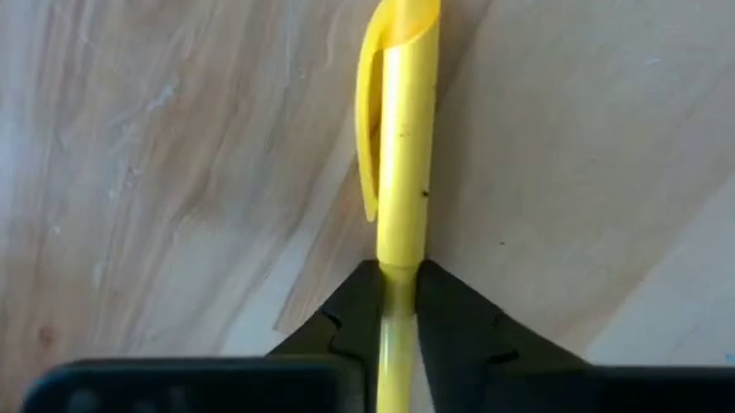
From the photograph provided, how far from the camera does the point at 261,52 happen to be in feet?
0.266

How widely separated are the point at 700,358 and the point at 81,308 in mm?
171

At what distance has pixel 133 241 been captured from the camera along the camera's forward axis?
0.098 m

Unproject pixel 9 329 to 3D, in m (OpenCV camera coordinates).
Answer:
(-0.096, 0.033, 0.108)

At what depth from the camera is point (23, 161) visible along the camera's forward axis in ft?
0.295

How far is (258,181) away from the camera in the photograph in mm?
92

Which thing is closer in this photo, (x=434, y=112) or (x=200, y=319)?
(x=434, y=112)

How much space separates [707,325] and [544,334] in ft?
0.146

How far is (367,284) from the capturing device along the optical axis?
88 mm

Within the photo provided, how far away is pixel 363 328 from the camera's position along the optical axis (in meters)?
0.069

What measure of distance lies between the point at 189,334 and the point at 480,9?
0.105 metres

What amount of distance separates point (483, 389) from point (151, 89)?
0.085 meters

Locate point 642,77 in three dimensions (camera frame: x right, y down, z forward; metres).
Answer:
(0.057, -0.027, 0.084)

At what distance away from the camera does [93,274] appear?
0.332 feet

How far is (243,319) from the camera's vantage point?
0.107 m

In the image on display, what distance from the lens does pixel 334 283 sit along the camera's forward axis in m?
0.103

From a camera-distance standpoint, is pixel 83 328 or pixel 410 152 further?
pixel 83 328

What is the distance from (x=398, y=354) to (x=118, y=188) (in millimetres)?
78

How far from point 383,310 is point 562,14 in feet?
0.243

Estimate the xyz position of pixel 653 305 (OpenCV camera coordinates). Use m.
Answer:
(0.076, 0.026, 0.107)
